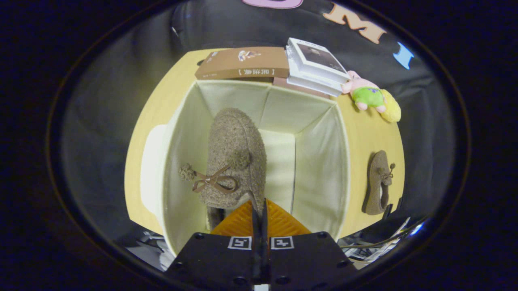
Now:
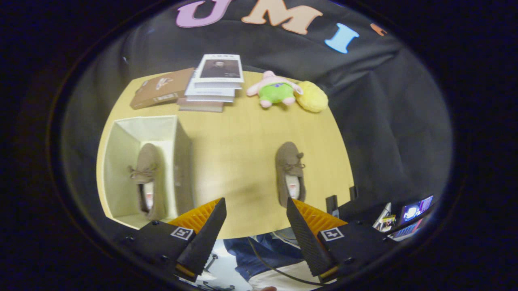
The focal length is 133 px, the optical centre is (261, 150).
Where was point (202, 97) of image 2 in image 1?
[307, 83]
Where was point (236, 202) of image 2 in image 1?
[333, 208]
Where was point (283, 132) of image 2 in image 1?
[372, 139]
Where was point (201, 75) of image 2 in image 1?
[305, 57]
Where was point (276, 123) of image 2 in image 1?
[366, 127]
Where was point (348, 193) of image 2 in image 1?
[397, 203]
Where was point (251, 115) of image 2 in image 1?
[348, 115]
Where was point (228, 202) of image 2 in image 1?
[326, 209]
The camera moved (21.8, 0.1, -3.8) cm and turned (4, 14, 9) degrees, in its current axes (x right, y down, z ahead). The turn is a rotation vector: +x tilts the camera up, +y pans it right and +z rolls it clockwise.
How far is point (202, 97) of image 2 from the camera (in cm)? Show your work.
In image 1: (307, 83)
Lens distortion: too large to triangulate
Estimated depth: about 38.1 cm
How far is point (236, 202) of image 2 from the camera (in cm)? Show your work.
In image 1: (333, 208)
Lens distortion: too large to triangulate
Estimated depth: about 35.1 cm
